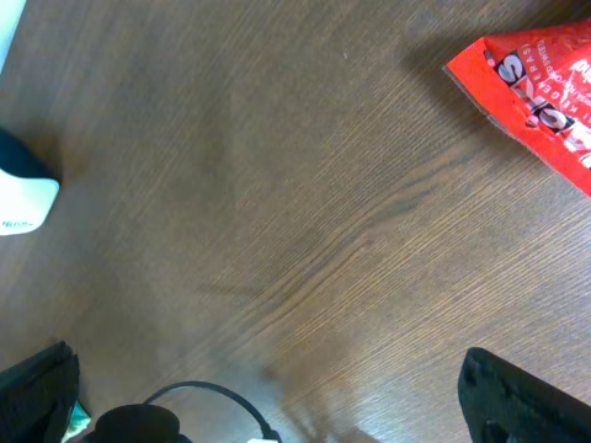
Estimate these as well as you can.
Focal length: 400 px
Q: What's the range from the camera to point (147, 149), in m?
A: ~0.382 m
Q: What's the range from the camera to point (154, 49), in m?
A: ~0.354 m
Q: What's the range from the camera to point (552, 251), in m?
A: ~0.278 m
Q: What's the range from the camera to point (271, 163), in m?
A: ~0.337 m
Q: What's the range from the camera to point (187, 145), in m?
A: ~0.364 m
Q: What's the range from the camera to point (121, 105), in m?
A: ~0.382 m
